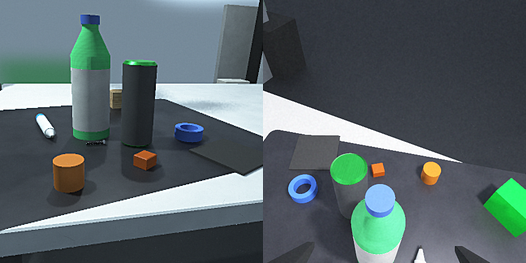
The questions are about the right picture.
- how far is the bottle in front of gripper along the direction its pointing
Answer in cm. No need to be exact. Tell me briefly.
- About 8 cm along the axis.
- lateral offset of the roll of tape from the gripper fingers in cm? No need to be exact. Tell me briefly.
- 17 cm left, roughly.
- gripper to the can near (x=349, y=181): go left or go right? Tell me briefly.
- Left for the can near (x=349, y=181).
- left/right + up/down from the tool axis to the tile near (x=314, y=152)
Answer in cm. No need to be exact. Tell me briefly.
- 16 cm left and 2 cm up in the gripper frame.
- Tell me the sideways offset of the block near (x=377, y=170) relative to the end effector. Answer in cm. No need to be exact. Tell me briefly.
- That's 2 cm left.
